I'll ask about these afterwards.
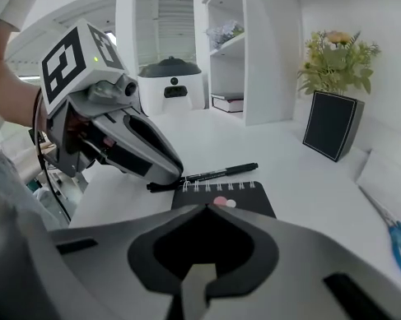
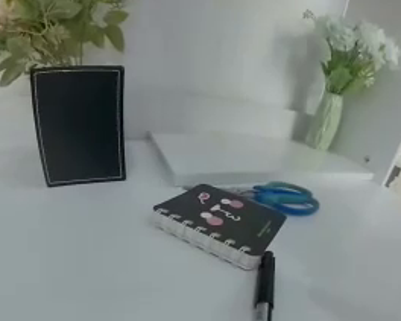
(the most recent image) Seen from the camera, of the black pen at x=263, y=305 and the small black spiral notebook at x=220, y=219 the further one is the small black spiral notebook.
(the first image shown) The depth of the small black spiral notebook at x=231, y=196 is 0.136 meters.
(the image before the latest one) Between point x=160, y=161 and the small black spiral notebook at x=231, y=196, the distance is 0.085 meters.
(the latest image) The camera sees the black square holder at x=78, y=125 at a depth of 0.231 meters.
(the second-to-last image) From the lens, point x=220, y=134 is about 0.299 meters away.
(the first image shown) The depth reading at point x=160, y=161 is 0.123 meters.
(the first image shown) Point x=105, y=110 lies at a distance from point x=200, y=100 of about 0.916 meters.
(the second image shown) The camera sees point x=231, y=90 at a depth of 0.472 meters.
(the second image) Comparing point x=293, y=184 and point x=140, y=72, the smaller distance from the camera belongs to point x=293, y=184.
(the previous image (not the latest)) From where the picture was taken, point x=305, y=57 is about 0.245 meters away.
